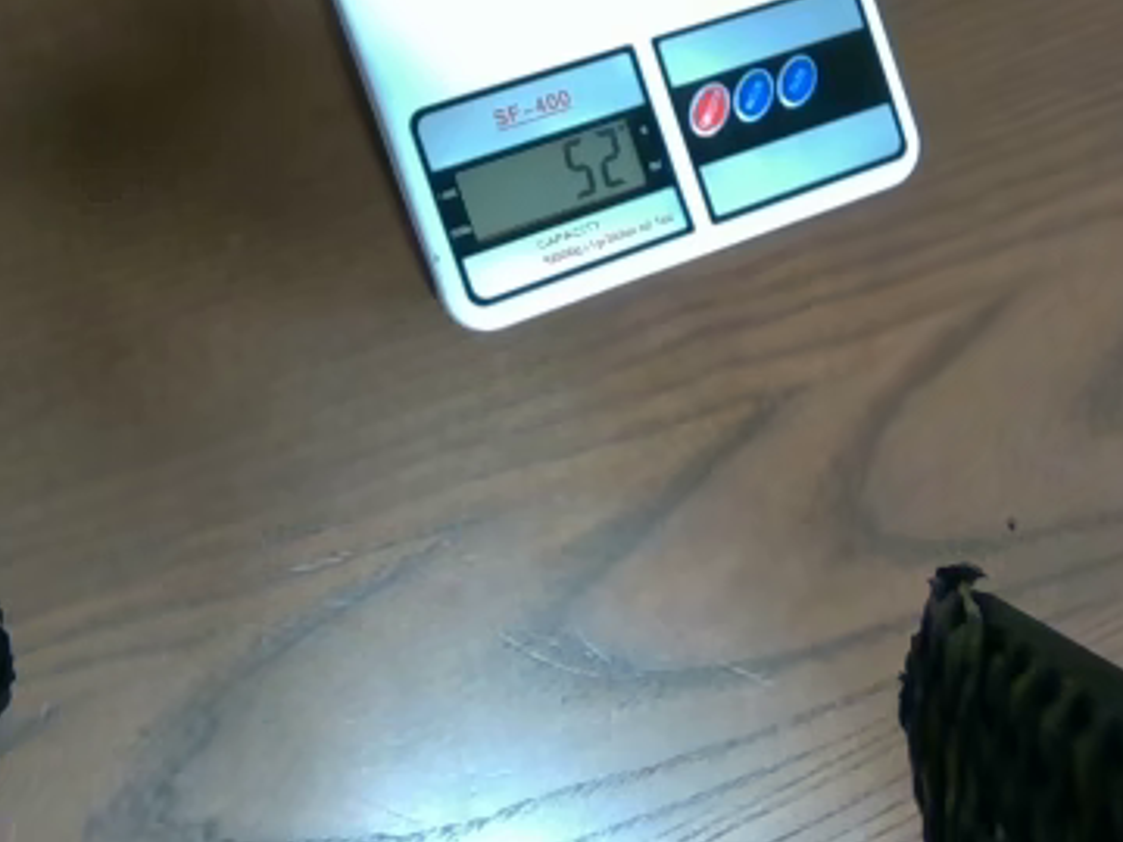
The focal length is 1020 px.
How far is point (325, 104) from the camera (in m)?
0.29
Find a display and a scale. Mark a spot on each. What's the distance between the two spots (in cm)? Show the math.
Display: pixel (575, 173), depth ≈ 28.0 cm
Scale: pixel (637, 95), depth ≈ 28.2 cm
Gap across the image ≈ 2.8 cm
Depth gap = 28.2 - 28.0 = 0.2 cm
Straight-line distance = √(gap across the image² + depth gap²) = √(2.8² + 0.2²) = 2.8 cm
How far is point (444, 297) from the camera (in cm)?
27.1
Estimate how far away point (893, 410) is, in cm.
30.2
